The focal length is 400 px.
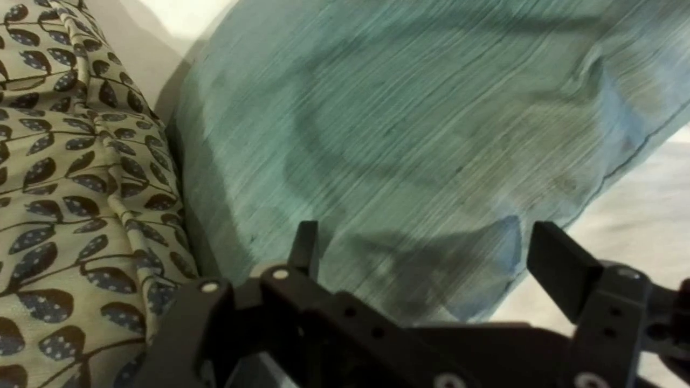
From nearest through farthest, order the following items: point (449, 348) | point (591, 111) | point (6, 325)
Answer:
point (449, 348), point (6, 325), point (591, 111)

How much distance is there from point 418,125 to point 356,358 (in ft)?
0.396

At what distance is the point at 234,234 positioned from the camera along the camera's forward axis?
0.195m

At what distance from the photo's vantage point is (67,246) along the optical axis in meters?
0.172

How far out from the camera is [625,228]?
9.41 inches

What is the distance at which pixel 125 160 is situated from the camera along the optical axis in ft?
0.775

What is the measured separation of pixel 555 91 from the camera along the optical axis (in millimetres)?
167

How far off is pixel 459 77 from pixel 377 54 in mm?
45

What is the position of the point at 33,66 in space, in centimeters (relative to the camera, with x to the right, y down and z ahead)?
(-21.4, -8.8, 26.9)

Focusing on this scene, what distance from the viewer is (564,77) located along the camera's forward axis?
16.8 centimetres

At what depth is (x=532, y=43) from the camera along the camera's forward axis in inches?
6.88

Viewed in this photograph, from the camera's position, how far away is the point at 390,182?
0.174 m

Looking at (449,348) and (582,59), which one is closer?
(449,348)

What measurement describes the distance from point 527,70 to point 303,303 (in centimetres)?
14.2

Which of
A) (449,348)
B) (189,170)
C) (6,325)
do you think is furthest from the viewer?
(189,170)

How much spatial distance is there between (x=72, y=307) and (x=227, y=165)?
9.9 centimetres

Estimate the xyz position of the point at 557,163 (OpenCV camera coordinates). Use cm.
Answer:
(8.6, -1.3, 16.2)

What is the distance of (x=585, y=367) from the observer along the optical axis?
7.2 centimetres

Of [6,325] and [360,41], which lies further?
[360,41]

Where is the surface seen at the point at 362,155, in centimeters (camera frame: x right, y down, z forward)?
(0.7, -1.8, 18.2)

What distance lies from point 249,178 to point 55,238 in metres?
0.088

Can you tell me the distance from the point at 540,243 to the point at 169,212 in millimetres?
195
